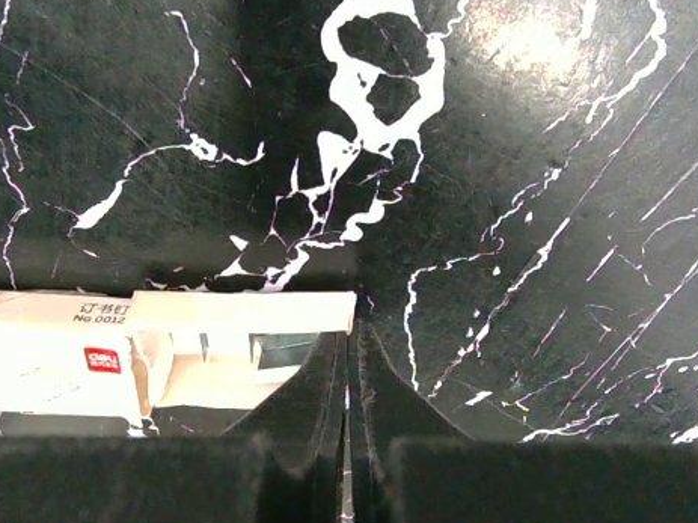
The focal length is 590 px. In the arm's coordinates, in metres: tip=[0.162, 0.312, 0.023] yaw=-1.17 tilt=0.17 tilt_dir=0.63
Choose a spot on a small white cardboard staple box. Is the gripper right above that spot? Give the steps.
Small white cardboard staple box: pixel (47, 353)
Going straight down, the gripper lands at: (350, 316)
Error right in the image ~ -0.072 m
Error up in the image ~ 0.004 m
Image right, in the arm's axes = (cos(yaw), sin(yaw)) = (cos(-1.17), sin(-1.17)) = (0.390, -0.921)
Image up, in the arm's axes = (-sin(yaw), cos(yaw)) = (0.921, 0.390)
Move = error right * image right + error up * image up = -0.072 * (0.390, -0.921) + 0.004 * (0.921, 0.390) = (-0.024, 0.068) m
Target = tip + move = (0.162, 0.312) + (-0.024, 0.068) = (0.138, 0.380) m
Distance to move = sqrt((-0.024)**2 + 0.068**2) = 0.072 m
Lined up (within 0.02 m)? 0.072 >= 0.02, so no
